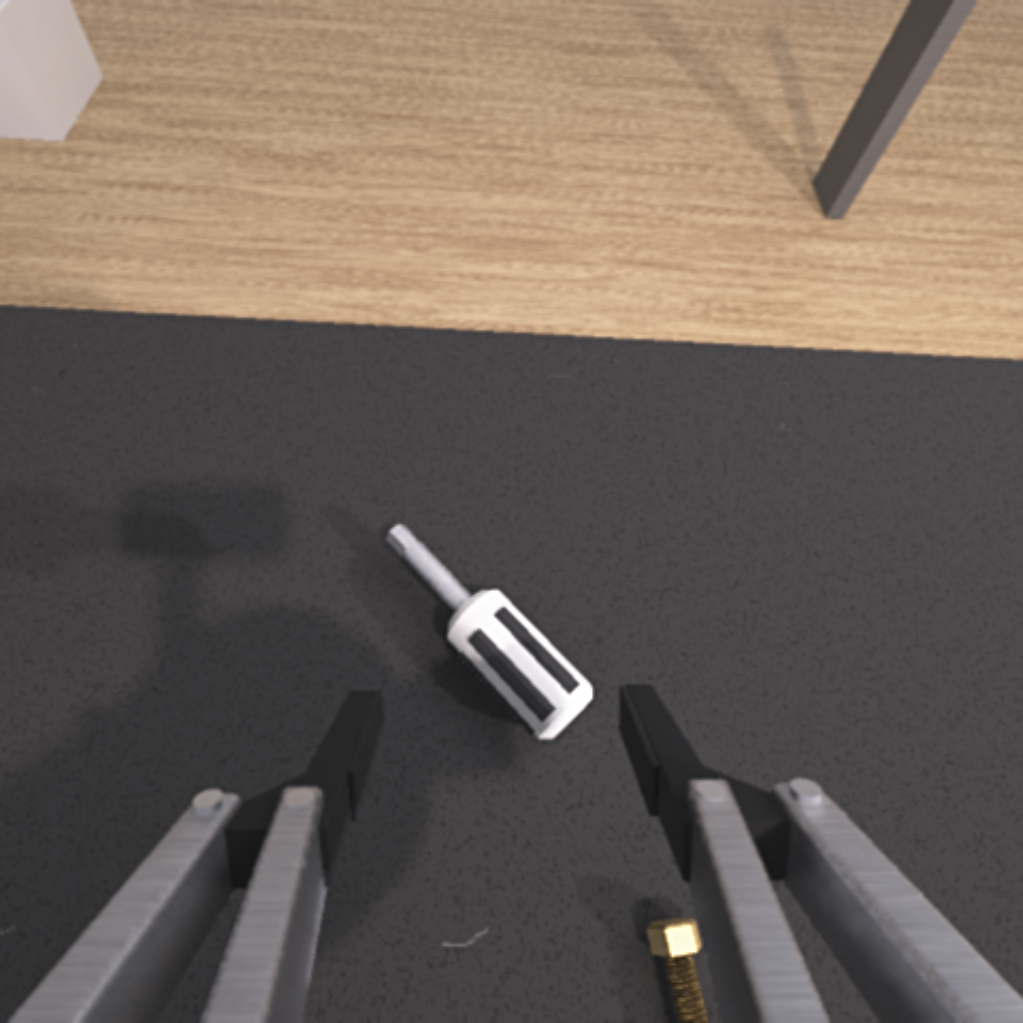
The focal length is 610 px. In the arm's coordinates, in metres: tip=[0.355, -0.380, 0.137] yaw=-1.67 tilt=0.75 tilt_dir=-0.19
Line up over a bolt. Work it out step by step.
Bolt: at (680, 964)
Where the gripper would land if lowered straight down: (483, 755)
Error right in the picture ~ 0.053 m
Error up in the picture ~ -0.055 m
Picture right, in the arm's axes = (cos(yaw), sin(yaw)) = (cos(-1.67), sin(-1.67)) = (-0.099, -0.995)
Picture up, in the arm's axes = (-sin(yaw), cos(yaw)) = (0.995, -0.099)
Move = error right * picture right + error up * picture up = 0.053 * (-0.099, -0.995) + (-0.055) * (0.995, -0.099) = (-0.060, -0.047) m
New position = tip + move = (0.355, -0.380) + (-0.060, -0.047) = (0.295, -0.427) m
Distance to move = sqrt((-0.060)**2 + (-0.047)**2) = 0.076 m
Already lined up (within 0.02 m)? 0.076 >= 0.02, so no
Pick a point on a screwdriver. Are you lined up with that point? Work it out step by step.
Screwdriver: at (504, 646)
Where the gripper would land if lowered straight down: (483, 755)
Error right in the picture ~ 0.005 m
Error up in the picture ~ 0.029 m
Picture right, in the arm's axes = (cos(yaw), sin(yaw)) = (cos(-1.67), sin(-1.67)) = (-0.099, -0.995)
Picture up, in the arm's axes = (-sin(yaw), cos(yaw)) = (0.995, -0.099)
Move = error right * picture right + error up * picture up = 0.005 * (-0.099, -0.995) + 0.029 * (0.995, -0.099) = (0.028, -0.008) m
New position = tip + move = (0.355, -0.380) + (0.028, -0.008) = (0.383, -0.388) m
Distance to move = sqrt(0.028**2 + (-0.008)**2) = 0.029 m
Lined up (within 0.02 m)? 0.029 >= 0.02, so no
